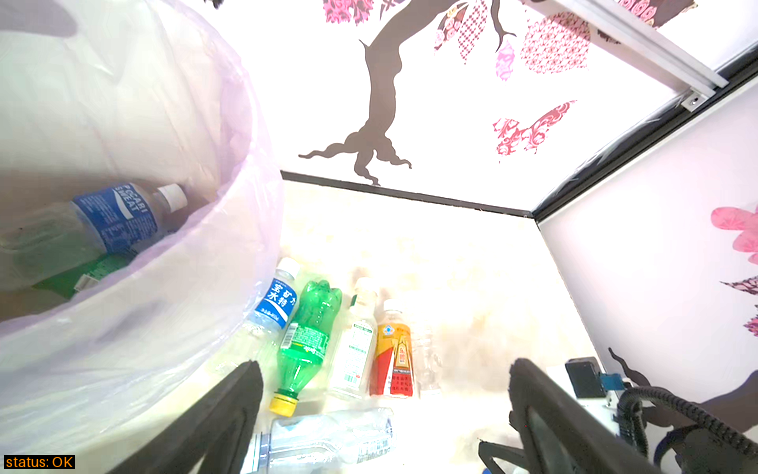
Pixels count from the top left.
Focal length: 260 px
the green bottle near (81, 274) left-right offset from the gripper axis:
left 12.5 in
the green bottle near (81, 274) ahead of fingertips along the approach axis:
6.7 in
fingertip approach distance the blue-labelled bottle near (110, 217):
7.6 in
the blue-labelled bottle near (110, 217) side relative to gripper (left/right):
left
